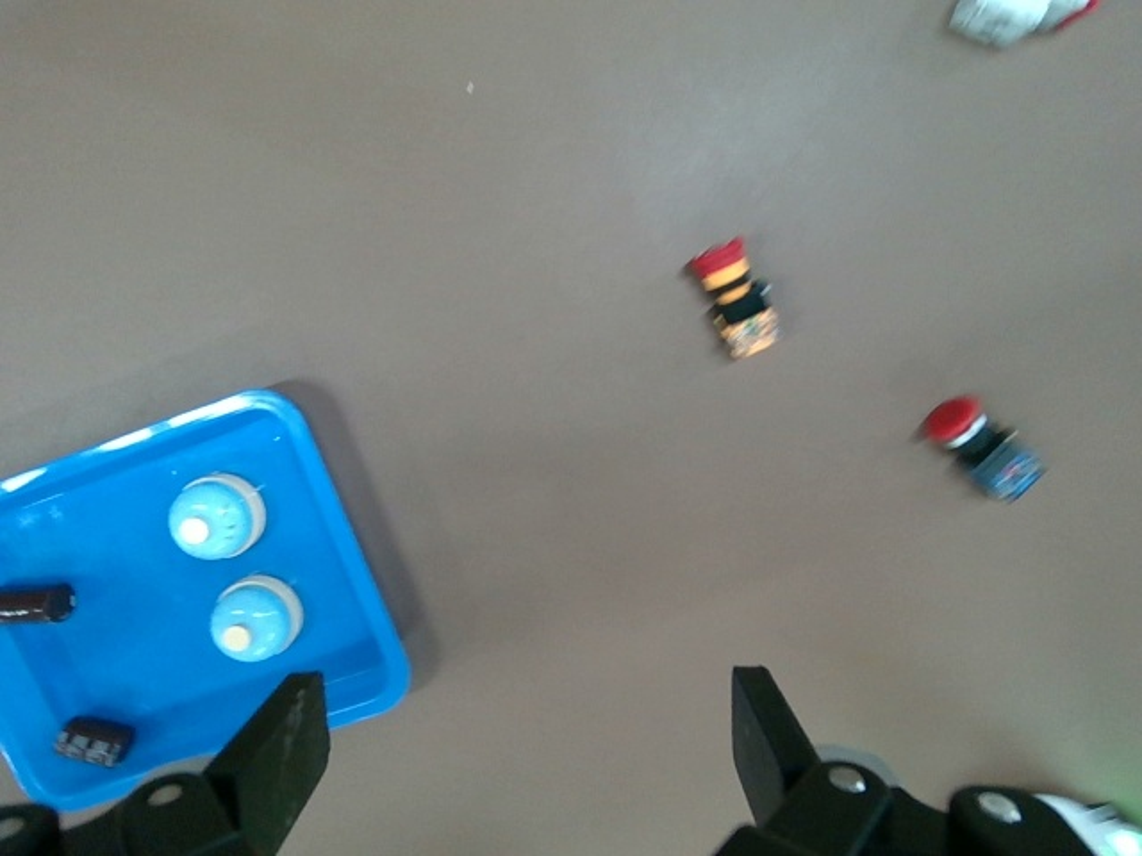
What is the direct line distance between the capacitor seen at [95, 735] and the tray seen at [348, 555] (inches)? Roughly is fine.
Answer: 10
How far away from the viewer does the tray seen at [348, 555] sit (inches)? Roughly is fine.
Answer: 20
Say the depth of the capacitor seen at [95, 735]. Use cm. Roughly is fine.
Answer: 53
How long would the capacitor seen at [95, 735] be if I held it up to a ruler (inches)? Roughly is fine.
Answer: 2
